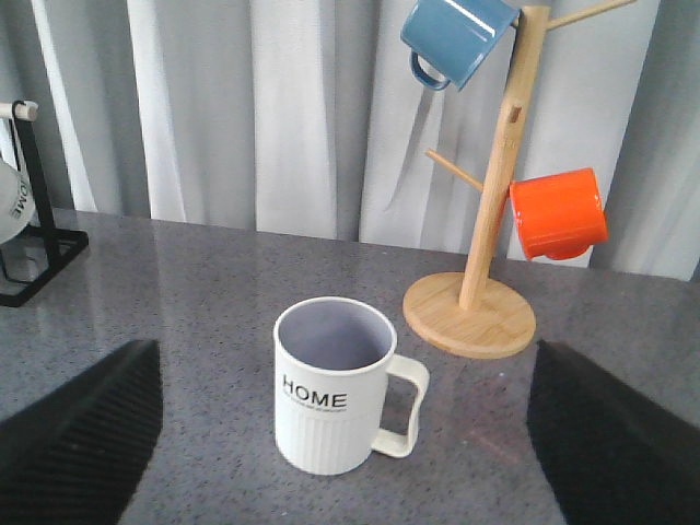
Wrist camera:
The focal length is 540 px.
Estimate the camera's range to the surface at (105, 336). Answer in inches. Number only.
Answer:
19.2
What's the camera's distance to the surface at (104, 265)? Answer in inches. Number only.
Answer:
23.2
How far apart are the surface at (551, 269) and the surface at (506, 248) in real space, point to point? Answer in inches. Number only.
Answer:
2.2
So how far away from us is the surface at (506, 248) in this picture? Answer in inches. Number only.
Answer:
26.3
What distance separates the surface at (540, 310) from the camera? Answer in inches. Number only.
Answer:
22.5
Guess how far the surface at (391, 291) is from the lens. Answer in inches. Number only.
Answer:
22.9
